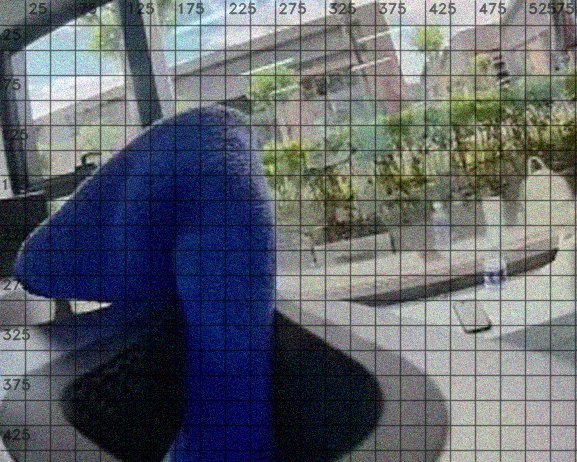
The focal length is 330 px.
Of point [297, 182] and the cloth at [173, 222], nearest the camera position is the cloth at [173, 222].
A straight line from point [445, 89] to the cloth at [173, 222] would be 1.229 m long.
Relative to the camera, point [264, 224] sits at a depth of 0.091 m.
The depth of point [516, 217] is 1.218 m.
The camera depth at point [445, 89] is 1.063 m.
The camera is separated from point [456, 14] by 0.967 m.
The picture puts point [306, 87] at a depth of 1.104 m.
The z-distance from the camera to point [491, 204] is 1.210 m.
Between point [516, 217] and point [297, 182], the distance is 0.852 m.
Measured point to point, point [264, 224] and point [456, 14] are 1.289 m apart.
